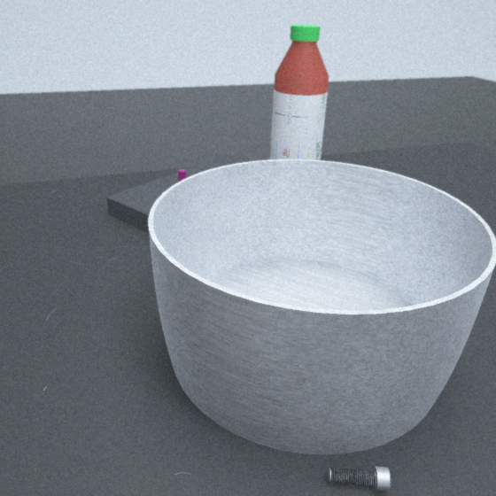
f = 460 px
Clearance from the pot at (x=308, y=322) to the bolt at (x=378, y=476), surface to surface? roughly 0.9 centimetres
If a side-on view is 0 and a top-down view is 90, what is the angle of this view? roughly 29 degrees
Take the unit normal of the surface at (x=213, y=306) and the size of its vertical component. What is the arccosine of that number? roughly 90 degrees
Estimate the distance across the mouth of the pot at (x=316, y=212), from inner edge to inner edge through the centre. roughly 16.9 centimetres
